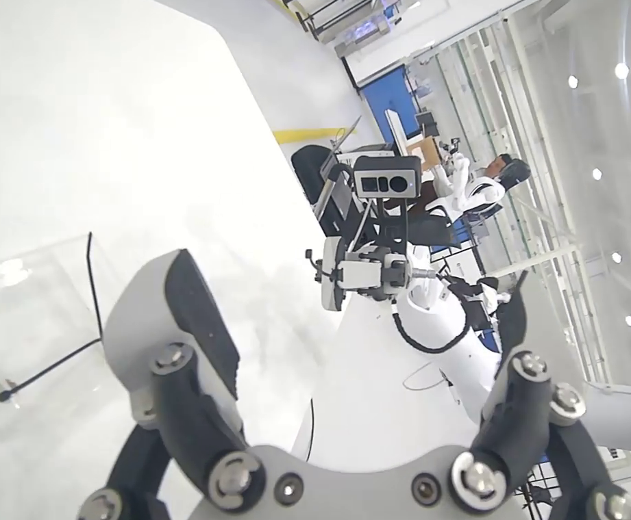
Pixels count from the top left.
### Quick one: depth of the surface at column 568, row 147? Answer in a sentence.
The photo places the surface at column 568, row 147 at a depth of 14.9 ft.

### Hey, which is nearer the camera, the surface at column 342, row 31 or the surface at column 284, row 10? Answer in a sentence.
Comparing the surface at column 342, row 31 and the surface at column 284, row 10, the smaller distance from the camera belongs to the surface at column 284, row 10.

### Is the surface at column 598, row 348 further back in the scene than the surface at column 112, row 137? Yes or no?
yes

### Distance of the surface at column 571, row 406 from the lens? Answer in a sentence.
The scene depth at the surface at column 571, row 406 is 0.2 ft.

